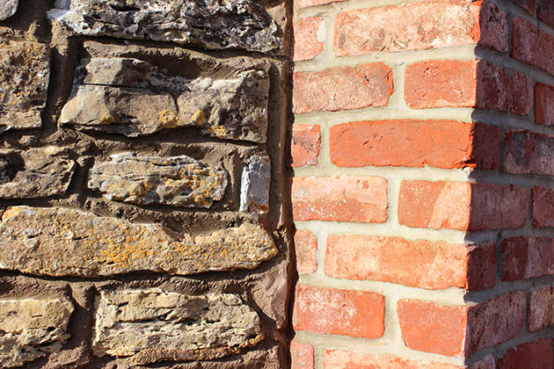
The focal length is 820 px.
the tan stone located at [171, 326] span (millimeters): 232
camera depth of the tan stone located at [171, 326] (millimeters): 1171
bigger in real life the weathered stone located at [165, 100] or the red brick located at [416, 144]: weathered stone
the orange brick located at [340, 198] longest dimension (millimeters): 138
